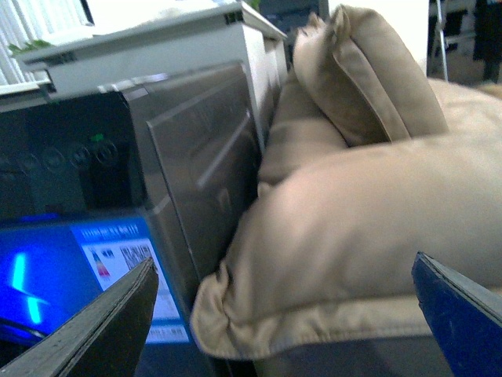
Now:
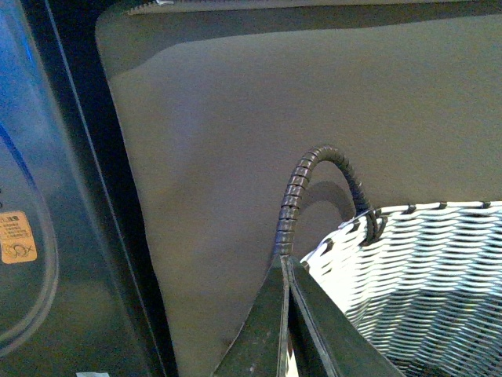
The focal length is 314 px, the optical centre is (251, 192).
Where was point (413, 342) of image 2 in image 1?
out of view
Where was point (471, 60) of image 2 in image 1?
out of view
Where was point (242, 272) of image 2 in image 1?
out of view
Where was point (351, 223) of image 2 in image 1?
out of view
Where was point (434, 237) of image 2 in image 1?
out of view
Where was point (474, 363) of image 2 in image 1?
out of view
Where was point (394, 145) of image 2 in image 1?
out of view
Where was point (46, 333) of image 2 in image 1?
out of view
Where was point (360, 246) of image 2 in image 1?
out of view
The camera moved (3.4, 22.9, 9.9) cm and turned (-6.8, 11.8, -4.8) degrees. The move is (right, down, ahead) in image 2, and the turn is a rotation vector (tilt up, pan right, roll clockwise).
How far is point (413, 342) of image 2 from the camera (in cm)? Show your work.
In image 1: out of view, so can't triangulate
Depth ~ 39.8 cm
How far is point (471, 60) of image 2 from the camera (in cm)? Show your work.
In image 1: out of view, so can't triangulate
Depth ~ 23.7 cm
